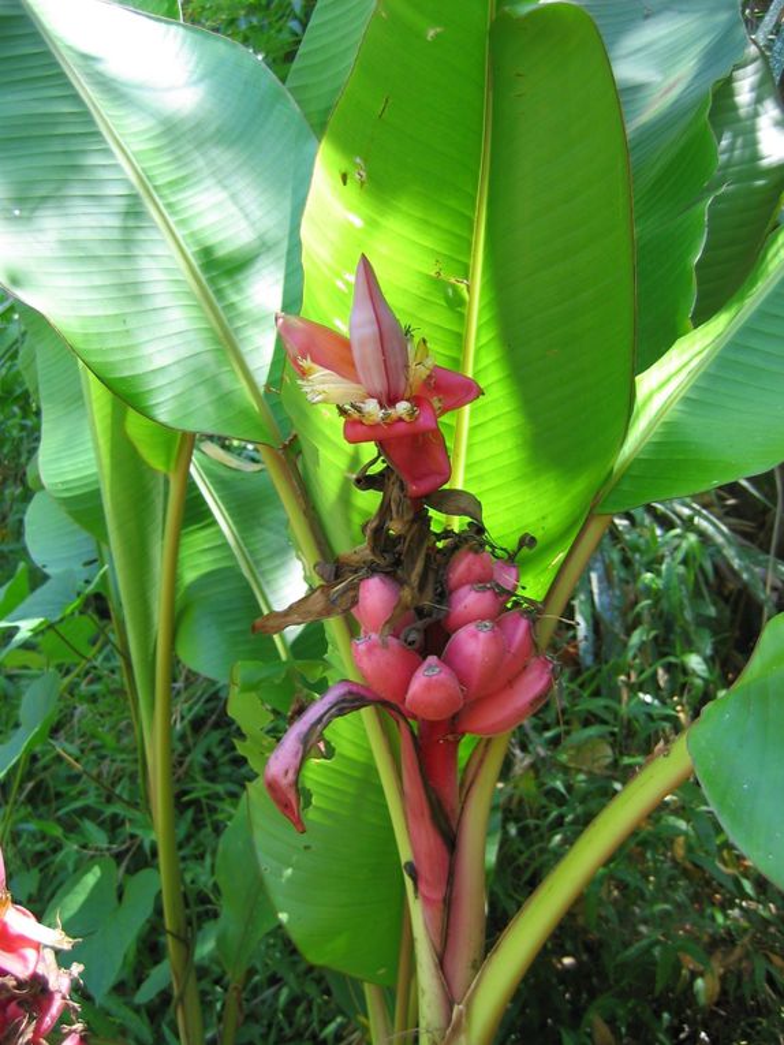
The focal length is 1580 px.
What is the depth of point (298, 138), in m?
1.011
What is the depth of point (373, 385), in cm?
78.7
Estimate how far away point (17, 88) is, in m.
0.999
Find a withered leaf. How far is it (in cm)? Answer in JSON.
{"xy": [310, 607], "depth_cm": 83.8}
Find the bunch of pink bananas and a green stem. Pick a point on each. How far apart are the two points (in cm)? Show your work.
Bunch of pink bananas: pixel (413, 603), depth ~ 81.8 cm
Green stem: pixel (562, 896), depth ~ 87.1 cm
Difference across the image ~ 18.5 cm
Depth difference = 87.1 - 81.8 = 5.3 cm
Straight-line distance = sqrt(difference across the image**2 + depth difference**2) = sqrt(18.5**2 + 5.3**2) = 19.2 cm
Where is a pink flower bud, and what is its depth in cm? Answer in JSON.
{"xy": [377, 339], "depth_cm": 77.4}
